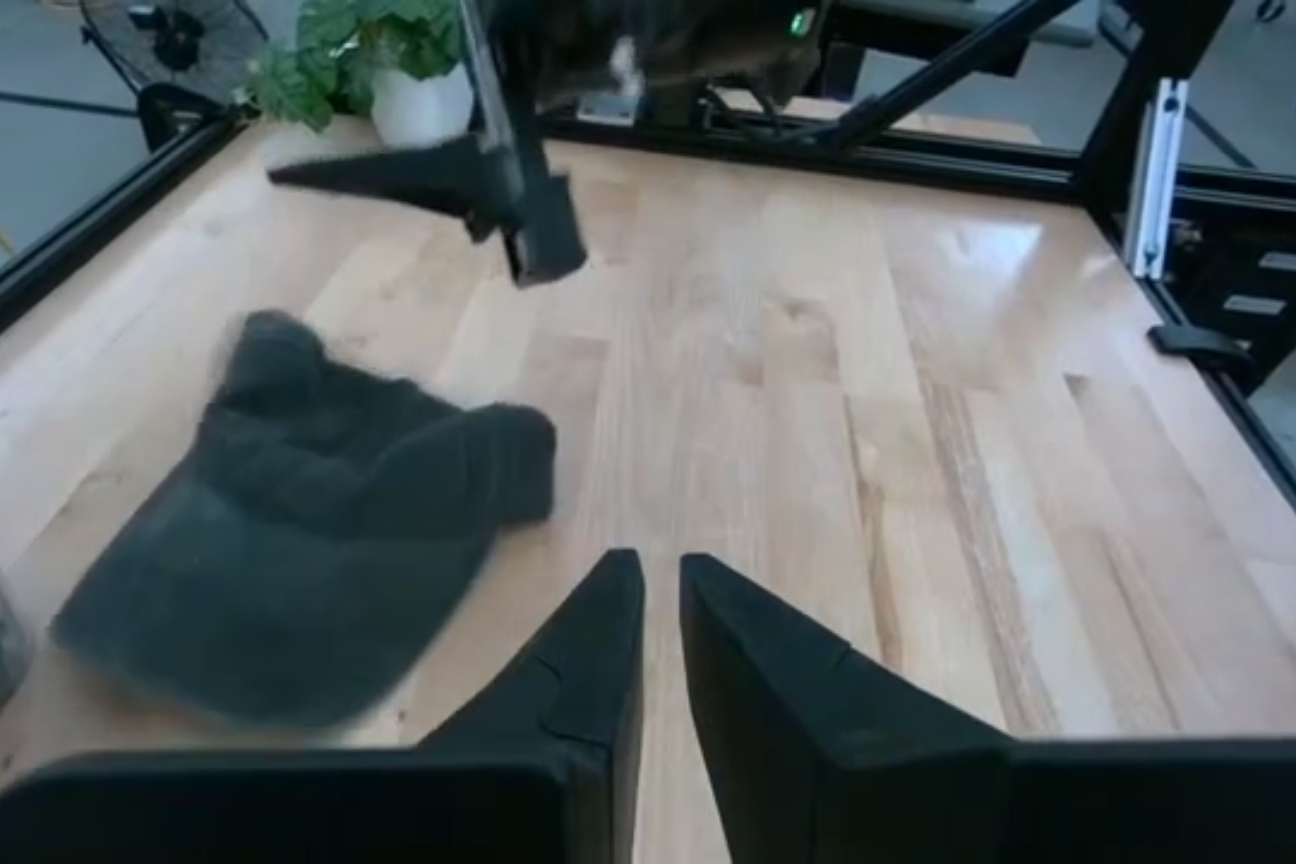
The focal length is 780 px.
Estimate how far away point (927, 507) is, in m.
0.394
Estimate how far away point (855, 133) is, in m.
0.659
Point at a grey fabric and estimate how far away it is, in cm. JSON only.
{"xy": [260, 608], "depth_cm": 30.3}
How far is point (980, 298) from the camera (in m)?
0.543
